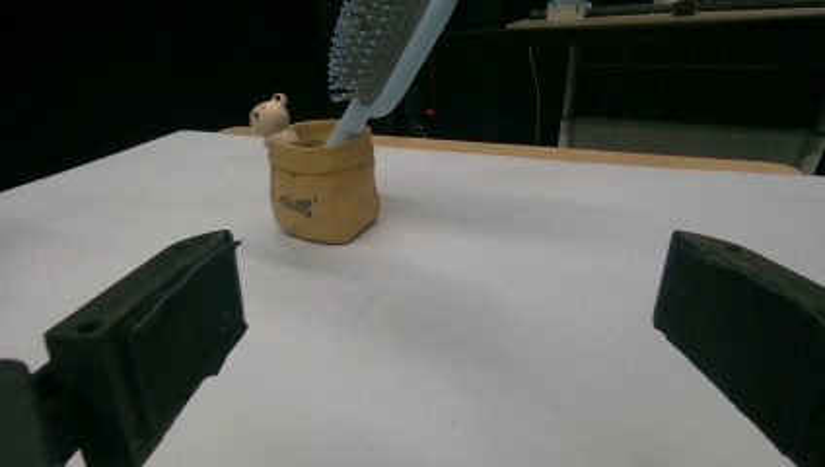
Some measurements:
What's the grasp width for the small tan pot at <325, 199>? About 77 millimetres.
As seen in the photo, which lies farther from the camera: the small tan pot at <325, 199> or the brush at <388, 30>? The small tan pot.
